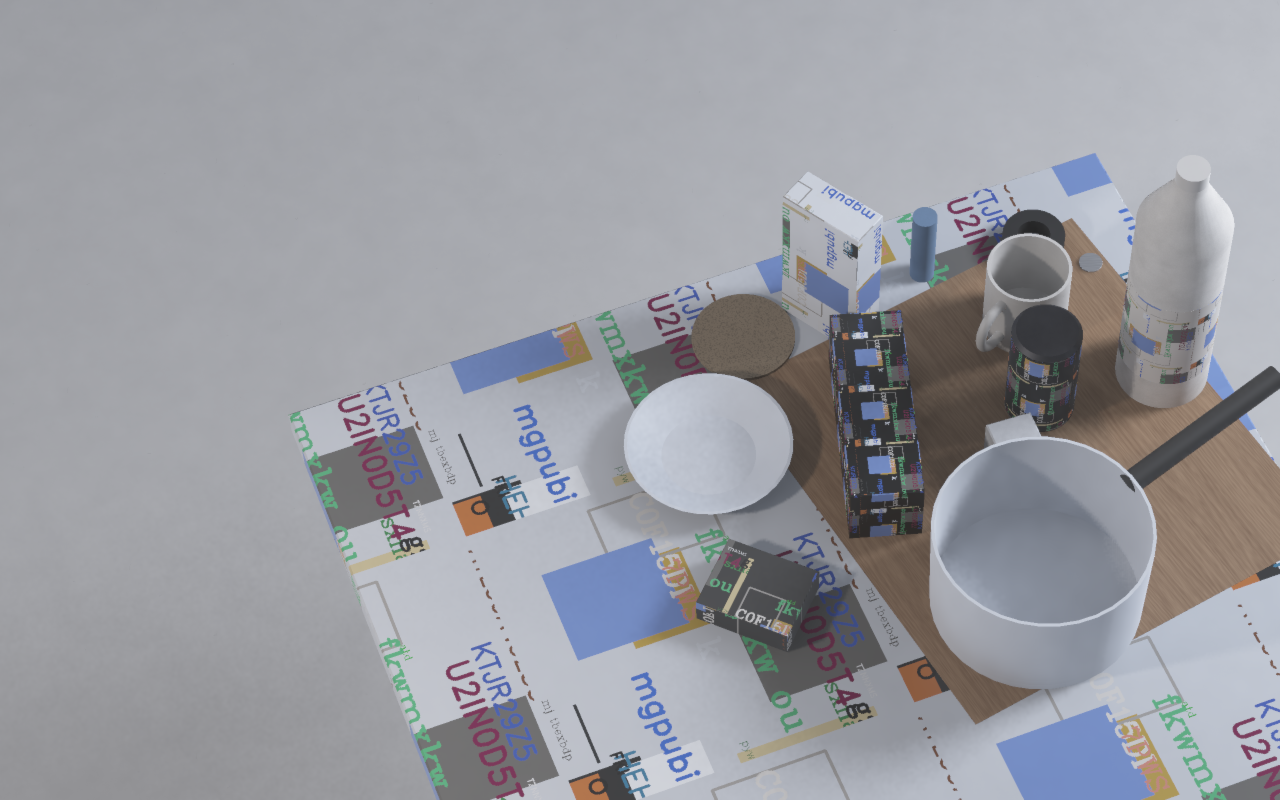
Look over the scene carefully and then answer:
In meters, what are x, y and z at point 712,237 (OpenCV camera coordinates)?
(0.090, -0.201, 4.380)

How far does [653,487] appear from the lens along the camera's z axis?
10.820 ft

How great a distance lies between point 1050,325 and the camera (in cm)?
326.3

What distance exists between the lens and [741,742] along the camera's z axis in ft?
10.382

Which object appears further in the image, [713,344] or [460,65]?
[460,65]

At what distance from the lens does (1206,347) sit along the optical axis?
3.296m

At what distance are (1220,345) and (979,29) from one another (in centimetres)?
56.8

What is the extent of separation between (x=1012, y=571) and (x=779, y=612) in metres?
0.224

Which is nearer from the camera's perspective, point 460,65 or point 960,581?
point 960,581

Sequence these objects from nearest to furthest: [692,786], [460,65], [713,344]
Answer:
[692,786] → [713,344] → [460,65]

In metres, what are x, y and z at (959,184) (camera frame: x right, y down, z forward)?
(0.398, -0.269, 4.416)

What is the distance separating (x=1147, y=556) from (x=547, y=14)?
1657mm

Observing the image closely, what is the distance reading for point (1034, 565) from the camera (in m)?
3.255

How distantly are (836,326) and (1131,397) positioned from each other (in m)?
0.291

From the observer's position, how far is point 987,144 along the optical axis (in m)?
4.450

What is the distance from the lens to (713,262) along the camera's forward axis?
4.358 m

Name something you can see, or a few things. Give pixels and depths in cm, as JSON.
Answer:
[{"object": "cylinder", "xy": [923, 244], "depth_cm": 339.5}, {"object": "mug", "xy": [1021, 284], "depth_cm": 342.9}]

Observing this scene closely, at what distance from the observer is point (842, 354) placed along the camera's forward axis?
331.2cm
